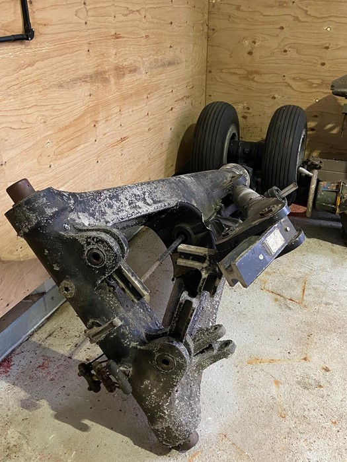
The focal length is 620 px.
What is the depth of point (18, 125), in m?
2.65
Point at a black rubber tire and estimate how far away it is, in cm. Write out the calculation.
Location: (283, 149)
Edges: (289, 203), (291, 105)
Span in pixels = sqrt((291 - 289)**2 + (203 - 105)**2) = 98 px
Physical span ~ 63.2 cm
Distance = focal length * physical span / span in pixels = 620 * 63.2 / 98 = 399.8 cm
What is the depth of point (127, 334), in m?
2.38
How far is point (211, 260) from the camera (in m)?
2.53
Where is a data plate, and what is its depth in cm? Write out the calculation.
Location: (273, 242)
Edges: (268, 253), (279, 231)
Span in pixels = sqrt((279 - 268)**2 + (253 - 231)**2) = 25 px
Physical span ~ 9.5 cm
Distance = focal length * physical span / span in pixels = 620 * 9.5 / 25 = 235.6 cm
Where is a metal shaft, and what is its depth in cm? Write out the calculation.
Location: (162, 257)
Edges: (142, 281), (182, 235)
Span in pixels = sqrt((182 - 142)**2 + (281 - 235)**2) = 61 px
Physical span ~ 27.1 cm
Distance = focal length * physical span / span in pixels = 620 * 27.1 / 61 = 275.4 cm
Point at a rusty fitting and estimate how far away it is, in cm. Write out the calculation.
Location: (20, 190)
Edges: (9, 195), (31, 185)
Span in pixels = sqrt((31 - 9)**2 + (195 - 185)**2) = 24 px
Physical span ~ 8.7 cm
Distance = focal length * physical span / span in pixels = 620 * 8.7 / 24 = 224.8 cm
